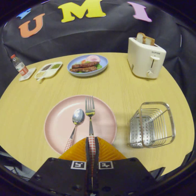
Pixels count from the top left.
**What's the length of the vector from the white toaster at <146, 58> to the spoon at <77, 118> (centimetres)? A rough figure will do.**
~33 cm

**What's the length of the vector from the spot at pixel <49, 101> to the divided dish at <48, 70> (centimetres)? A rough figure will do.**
~25 cm

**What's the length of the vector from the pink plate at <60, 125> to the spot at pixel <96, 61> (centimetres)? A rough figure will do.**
~39 cm

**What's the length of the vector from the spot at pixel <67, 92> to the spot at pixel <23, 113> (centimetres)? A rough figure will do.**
~24 cm

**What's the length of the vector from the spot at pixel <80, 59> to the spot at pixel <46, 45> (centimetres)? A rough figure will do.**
~44 cm

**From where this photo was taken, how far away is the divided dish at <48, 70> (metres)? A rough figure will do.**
Roughly 0.42 m.

